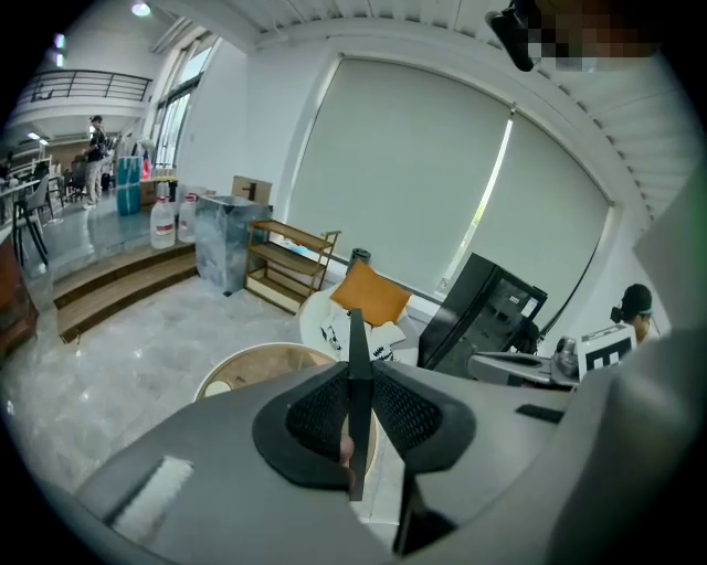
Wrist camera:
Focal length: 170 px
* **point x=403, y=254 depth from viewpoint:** 4.9 feet
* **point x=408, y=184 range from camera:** 4.2 feet
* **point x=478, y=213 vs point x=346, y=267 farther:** point x=346, y=267
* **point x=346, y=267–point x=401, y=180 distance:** 3.2 feet
